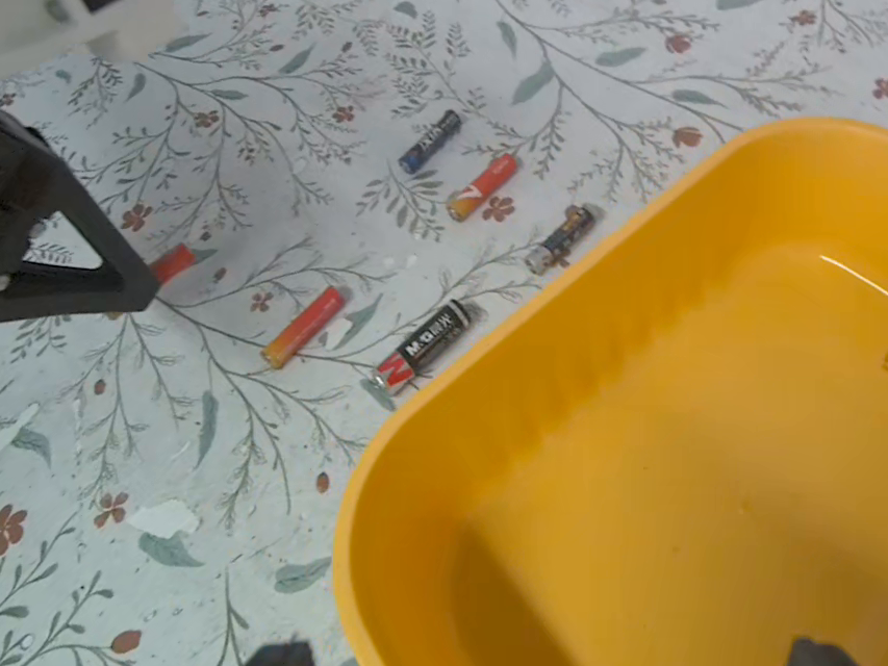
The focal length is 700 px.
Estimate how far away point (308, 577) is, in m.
0.270
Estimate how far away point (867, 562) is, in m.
0.243
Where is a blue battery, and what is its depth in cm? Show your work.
Pixel: (441, 132)
Edges: (404, 168), (457, 114)
Size in the image = sqrt((457 - 404)^2 + (168 - 114)^2) = 76 px
True size: about 4.3 cm
Depth = focal length * true size / size in the image = 700 * 4.3 / 76 = 39.6 cm
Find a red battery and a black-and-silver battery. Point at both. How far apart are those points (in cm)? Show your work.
Red battery: at (468, 197), depth: about 36.0 cm
Black-and-silver battery: at (580, 214), depth: about 34.7 cm
Difference in the image plane: about 5.8 cm
Depth difference = 36.0 - 34.7 = 1.3 cm
Straight-line distance = sqrt(difference in the image plane^2 + depth difference^2) = sqrt(5.8^2 + 1.3^2) = 5.9 cm
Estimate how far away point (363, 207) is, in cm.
37.7
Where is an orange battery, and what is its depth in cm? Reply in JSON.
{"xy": [309, 323], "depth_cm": 32.8}
